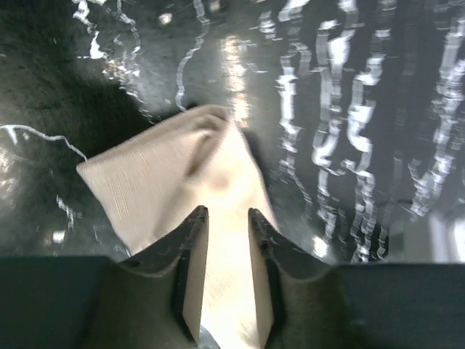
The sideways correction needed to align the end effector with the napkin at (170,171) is 1.2 in left.
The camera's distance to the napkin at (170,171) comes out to 5.6 in.
